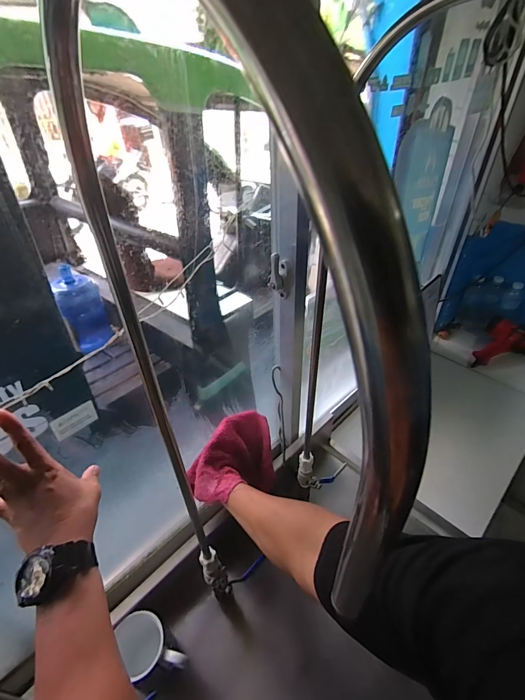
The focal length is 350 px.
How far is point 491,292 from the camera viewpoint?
1.276 meters

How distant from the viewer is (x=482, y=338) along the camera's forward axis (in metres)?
1.307

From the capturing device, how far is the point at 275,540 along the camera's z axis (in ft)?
1.564

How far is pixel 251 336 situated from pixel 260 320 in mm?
35

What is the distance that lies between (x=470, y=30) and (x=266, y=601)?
1.179 meters

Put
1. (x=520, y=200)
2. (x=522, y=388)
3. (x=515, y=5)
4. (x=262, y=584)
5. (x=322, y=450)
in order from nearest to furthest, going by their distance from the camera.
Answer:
(x=515, y=5)
(x=262, y=584)
(x=322, y=450)
(x=520, y=200)
(x=522, y=388)

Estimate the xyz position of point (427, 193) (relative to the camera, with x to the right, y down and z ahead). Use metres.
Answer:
(0.371, -0.350, 0.777)

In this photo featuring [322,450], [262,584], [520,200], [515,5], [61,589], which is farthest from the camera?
[520,200]

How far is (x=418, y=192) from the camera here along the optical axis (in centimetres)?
74.2

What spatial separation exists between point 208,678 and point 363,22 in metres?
3.031

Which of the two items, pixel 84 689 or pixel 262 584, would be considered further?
pixel 262 584

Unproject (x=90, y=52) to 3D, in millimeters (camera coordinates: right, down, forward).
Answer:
(-152, -262, 305)

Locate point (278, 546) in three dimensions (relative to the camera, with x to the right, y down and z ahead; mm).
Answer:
(21, 266, 471)

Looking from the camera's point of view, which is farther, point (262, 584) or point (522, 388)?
point (522, 388)

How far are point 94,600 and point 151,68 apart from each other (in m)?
0.524

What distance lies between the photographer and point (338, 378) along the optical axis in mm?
849

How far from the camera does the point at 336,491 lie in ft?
2.977

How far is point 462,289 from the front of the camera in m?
1.264

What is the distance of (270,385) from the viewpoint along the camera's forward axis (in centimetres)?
76.0

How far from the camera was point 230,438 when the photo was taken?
2.214ft

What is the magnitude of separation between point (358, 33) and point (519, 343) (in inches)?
87.89

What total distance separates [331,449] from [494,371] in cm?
71.7

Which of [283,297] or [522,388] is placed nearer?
[283,297]
